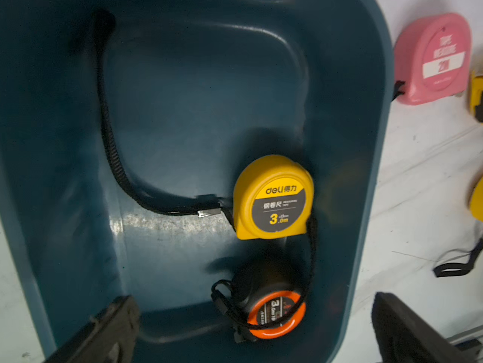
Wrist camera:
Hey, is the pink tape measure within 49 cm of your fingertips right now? yes
